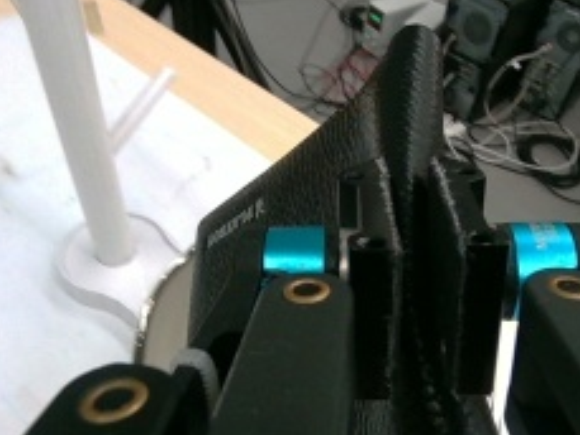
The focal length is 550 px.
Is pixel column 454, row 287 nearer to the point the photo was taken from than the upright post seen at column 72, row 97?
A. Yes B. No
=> A.
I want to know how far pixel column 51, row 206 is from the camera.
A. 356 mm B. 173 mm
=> A.
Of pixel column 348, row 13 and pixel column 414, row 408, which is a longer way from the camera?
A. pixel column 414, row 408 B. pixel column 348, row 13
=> B.
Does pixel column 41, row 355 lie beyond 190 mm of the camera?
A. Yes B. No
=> A.
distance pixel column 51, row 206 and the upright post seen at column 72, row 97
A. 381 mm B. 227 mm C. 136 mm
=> C.
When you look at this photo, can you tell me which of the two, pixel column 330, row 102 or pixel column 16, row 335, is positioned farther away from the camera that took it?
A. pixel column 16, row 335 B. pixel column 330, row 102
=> B.
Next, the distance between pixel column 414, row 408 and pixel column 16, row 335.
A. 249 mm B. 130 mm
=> A.
